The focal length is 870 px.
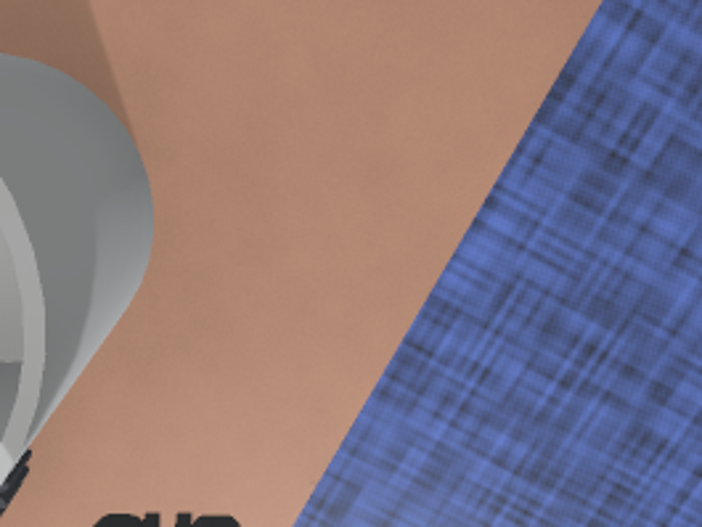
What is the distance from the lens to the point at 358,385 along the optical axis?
232mm

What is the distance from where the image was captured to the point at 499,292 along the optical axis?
9.13 inches

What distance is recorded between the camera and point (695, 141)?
0.23 m

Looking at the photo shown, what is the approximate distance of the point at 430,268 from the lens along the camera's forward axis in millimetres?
228

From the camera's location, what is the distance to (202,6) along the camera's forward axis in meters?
0.21

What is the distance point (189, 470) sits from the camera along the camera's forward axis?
9.16 inches

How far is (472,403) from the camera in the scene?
9.32 inches

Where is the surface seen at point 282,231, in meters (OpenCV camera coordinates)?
(-0.018, -0.008, 0.223)

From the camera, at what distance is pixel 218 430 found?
0.23 metres

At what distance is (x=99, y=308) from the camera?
0.500ft
